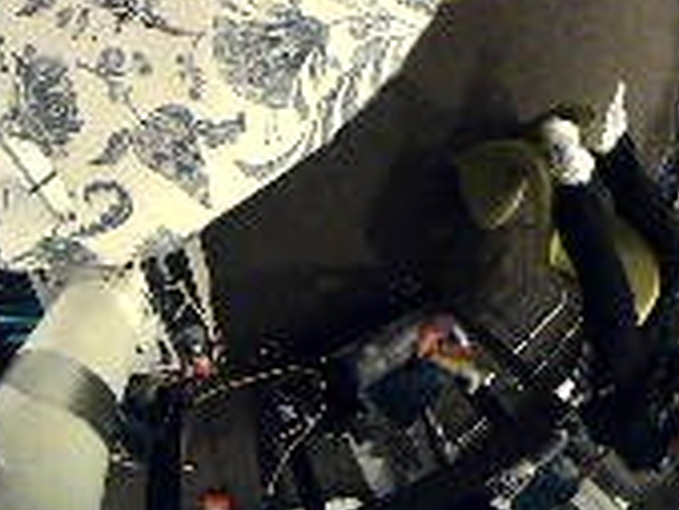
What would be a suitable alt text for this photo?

A pale fabric with a dark floral print lies above a dim, cluttered area of assorted objects.

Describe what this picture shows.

A dim, blurry view shows cream fabric with dark flowers at the upper left, a pale rounded object with a grey band at the lower left, and a jumble of dark and colorful items along the bottom.

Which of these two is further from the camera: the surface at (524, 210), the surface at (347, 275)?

the surface at (524, 210)

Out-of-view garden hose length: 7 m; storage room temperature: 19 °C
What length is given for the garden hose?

7 m

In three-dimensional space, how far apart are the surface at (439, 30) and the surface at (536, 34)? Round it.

roughly 64 cm

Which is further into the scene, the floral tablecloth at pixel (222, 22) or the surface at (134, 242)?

the surface at (134, 242)

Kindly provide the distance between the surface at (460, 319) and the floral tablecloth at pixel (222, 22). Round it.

roughly 113 cm

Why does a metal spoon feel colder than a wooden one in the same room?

Metal conducts heat away from your hand faster than wood does.

